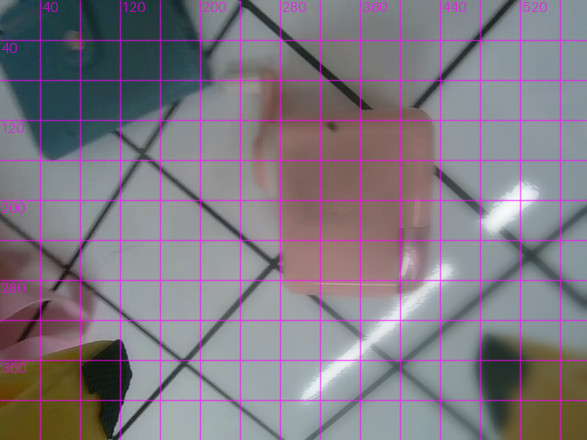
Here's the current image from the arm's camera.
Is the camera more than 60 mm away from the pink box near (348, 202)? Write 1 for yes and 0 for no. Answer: 1
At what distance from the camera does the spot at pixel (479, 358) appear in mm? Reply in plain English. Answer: It's about 92 mm away.
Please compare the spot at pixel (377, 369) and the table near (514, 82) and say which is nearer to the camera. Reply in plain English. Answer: The table near (514, 82) is the nearer one.
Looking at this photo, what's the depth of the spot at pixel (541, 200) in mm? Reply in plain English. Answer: Roughly 185 mm from the viewpoint.
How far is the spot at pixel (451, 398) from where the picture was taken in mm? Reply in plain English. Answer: Somewhere near 223 mm.
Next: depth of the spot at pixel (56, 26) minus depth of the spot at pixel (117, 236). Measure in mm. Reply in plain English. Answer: That's about -44 mm.
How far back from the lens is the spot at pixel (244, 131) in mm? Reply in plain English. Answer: 198 mm or so.
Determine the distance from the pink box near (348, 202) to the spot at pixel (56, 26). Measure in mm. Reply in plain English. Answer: The distance is about 175 mm.
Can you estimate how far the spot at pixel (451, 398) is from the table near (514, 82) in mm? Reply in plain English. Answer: Roughly 184 mm in a straight line.
